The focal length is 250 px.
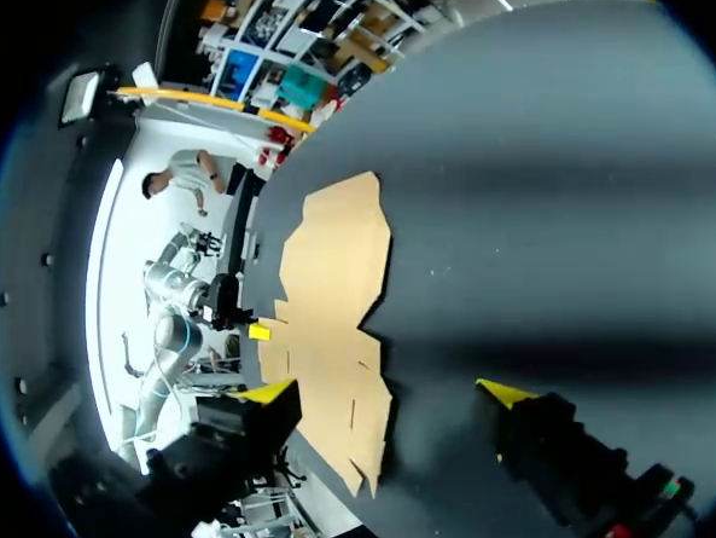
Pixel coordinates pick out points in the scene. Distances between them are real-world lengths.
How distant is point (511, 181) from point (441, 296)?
0.355ft

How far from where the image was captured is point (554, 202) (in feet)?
0.42

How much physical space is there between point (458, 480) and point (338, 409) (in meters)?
0.18

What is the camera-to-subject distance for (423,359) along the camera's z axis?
0.654 ft

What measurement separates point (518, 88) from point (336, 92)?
274.8 cm

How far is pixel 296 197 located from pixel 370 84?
27.3 centimetres

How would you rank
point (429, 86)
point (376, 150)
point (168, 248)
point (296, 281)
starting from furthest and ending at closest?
point (168, 248)
point (296, 281)
point (376, 150)
point (429, 86)

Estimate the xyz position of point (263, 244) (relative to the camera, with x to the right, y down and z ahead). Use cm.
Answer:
(-26.1, -6.9, 66.5)

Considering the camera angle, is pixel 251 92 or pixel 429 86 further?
pixel 251 92

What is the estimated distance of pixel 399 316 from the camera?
230 millimetres

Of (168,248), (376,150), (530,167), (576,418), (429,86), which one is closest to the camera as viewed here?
(576,418)

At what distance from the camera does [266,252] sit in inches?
24.91

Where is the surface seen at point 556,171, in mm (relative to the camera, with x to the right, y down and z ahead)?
(135, -73, 127)

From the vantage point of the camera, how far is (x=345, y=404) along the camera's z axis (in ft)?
0.90

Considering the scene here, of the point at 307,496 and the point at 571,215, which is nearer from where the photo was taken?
the point at 571,215

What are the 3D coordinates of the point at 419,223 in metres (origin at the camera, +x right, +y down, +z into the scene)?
(0.056, -0.043, 0.226)

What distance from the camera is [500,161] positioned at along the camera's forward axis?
0.539ft

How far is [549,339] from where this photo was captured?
12.0cm

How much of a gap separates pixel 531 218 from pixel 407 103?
0.736 ft

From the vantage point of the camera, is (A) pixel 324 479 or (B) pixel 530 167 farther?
(A) pixel 324 479

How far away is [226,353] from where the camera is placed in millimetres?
2546

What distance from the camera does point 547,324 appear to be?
4.85 inches

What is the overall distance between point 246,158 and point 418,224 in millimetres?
3773
